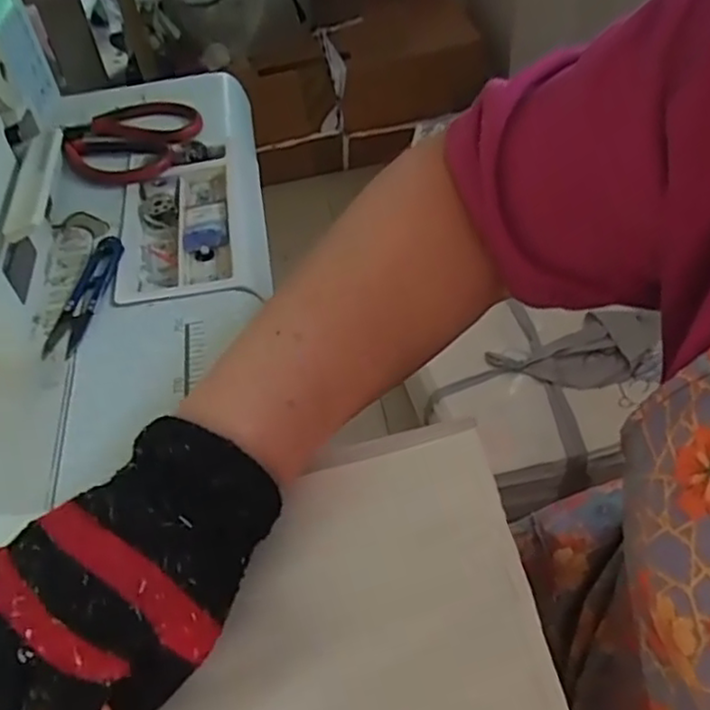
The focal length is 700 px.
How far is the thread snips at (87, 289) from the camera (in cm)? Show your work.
Edges: (109, 235), (45, 357)
True span ≈ 9.0 cm
Apparent span = √((109 - 45)² + (357 - 235)²) = 138 px
Depth = focal length × true span / apparent span = 700 × 9.0 / 138 = 45.7 cm
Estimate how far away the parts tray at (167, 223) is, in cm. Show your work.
Edges: (174, 168), (174, 297)
True span ≈ 9.6 cm
Apparent span = 297 - 168 = 129 px
Depth = focal length × true span / apparent span = 700 × 9.6 / 129 = 52.1 cm
